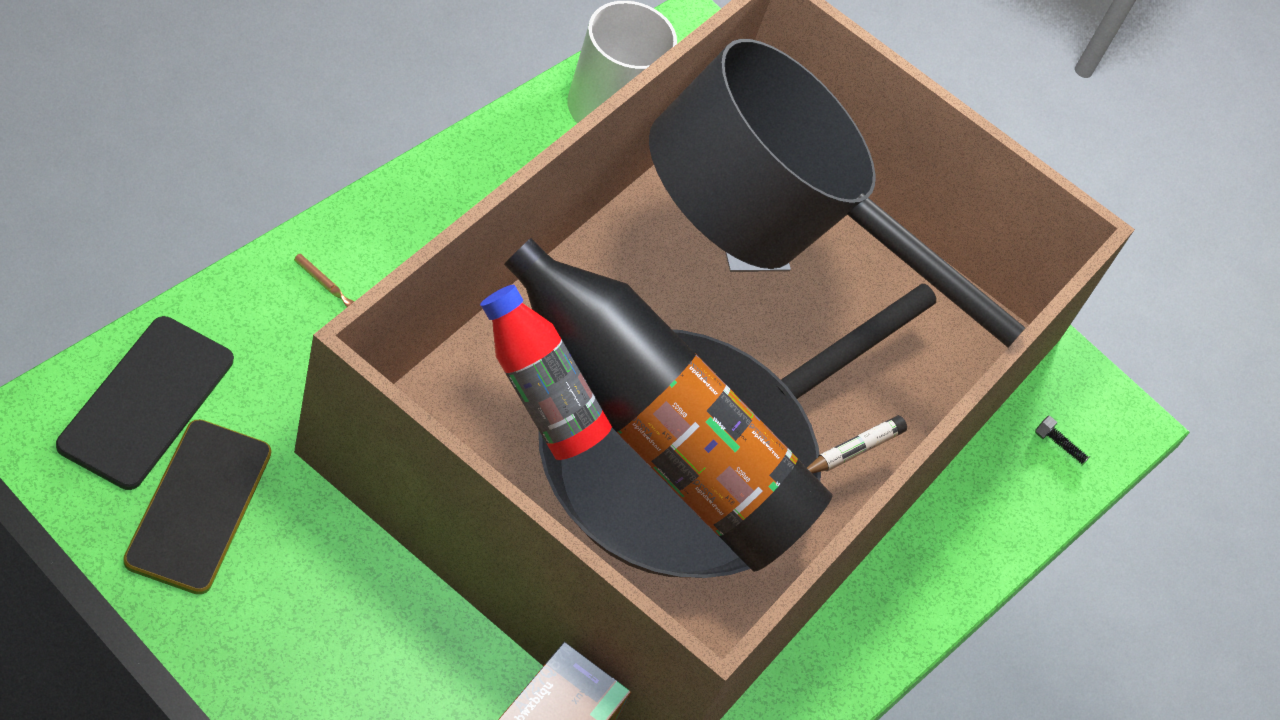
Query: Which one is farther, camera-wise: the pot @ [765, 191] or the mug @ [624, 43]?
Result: mug
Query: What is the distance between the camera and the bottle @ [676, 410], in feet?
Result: 5.3
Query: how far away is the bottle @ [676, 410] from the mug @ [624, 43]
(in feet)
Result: 1.6
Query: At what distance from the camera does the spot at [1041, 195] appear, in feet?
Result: 6.0
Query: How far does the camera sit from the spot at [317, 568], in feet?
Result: 5.4
